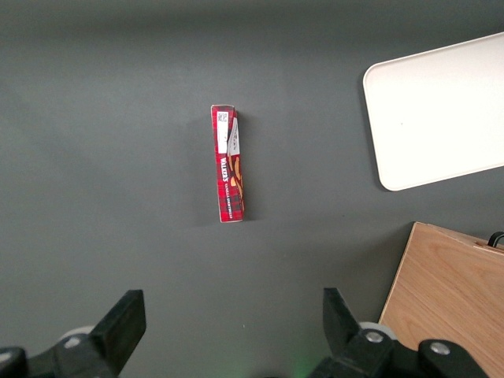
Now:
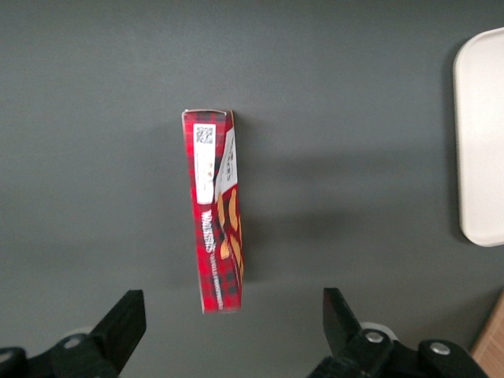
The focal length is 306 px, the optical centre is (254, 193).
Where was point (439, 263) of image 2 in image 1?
[369, 205]
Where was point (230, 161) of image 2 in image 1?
[235, 138]
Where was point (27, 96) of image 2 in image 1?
[116, 104]
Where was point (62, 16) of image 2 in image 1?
[141, 60]
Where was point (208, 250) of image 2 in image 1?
[224, 180]
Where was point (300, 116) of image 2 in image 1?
[276, 113]
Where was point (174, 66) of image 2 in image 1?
[202, 86]
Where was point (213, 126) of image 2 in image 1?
[227, 112]
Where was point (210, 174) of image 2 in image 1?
[225, 137]
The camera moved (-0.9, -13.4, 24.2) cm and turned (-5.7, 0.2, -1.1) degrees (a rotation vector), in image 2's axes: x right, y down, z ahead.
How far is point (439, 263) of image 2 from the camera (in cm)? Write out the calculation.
Match in image 1: (369, 205)
Lens distortion: small
Corrected for the turn = (369, 205) rotated by (5.7, -0.2, 1.1) degrees = (368, 177)
Shift in y = 177 - 263 = -86 px
Pixels from centre = 177 - 193 = -16 px
Depth = (focal length * move down - pixels from centre * move ahead) / shift = (306 * (-13.4) - (-16) * 24.2) / (-86) = (-4100.4 - (-387.2)) / (-86) = -3713.2 / (-86) = 43.2 cm
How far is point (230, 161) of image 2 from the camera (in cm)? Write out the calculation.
Match in image 1: (235, 138)
Lens distortion: small
Corrected for the turn = (235, 138) rotated by (5.7, -0.2, 1.1) degrees = (235, 106)
Shift in y = 106 - 161 = -55 px
Pixels from centre = 106 - 193 = -87 px
Depth = (focal length * move down - pixels from centre * move ahead) / shift = (306 * (-13.4) - (-87) * 24.2) / (-55) = (-4100.4 - (-2105.4)) / (-55) = -1995 / (-55) = 36.3 cm
